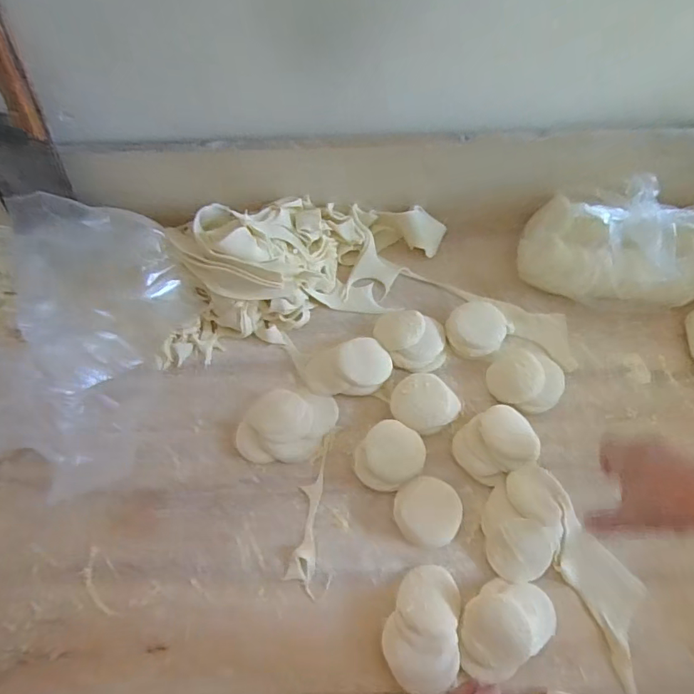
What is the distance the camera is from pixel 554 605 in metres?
0.457

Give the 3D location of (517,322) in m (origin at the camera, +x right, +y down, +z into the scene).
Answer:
(0.195, -0.028, 0.562)

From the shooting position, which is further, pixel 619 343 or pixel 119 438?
pixel 619 343

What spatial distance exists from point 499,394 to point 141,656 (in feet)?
1.406

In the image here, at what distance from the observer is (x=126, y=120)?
0.555 meters

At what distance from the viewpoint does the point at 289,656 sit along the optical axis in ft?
1.442

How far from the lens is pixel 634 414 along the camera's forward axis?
525 millimetres

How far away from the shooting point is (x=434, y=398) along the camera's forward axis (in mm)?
512

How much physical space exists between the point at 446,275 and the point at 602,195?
0.191m

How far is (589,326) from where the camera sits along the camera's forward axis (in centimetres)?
57.7

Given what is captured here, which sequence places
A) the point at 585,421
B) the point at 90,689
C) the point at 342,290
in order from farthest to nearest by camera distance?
the point at 342,290 → the point at 585,421 → the point at 90,689

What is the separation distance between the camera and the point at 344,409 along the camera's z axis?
53.7 cm

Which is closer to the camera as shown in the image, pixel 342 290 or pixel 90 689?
pixel 90 689

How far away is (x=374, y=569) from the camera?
1.538 feet

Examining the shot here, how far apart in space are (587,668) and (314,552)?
0.262m

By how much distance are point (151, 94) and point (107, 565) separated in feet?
1.700

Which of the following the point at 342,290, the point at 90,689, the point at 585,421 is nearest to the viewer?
the point at 90,689

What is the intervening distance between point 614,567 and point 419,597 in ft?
0.634

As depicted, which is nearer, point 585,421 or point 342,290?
point 585,421

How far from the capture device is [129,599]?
464 mm

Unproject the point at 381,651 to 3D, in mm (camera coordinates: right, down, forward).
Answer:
(31, 274, 443)

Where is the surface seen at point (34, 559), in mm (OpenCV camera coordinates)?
(-307, 209, 483)

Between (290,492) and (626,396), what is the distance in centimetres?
37.7
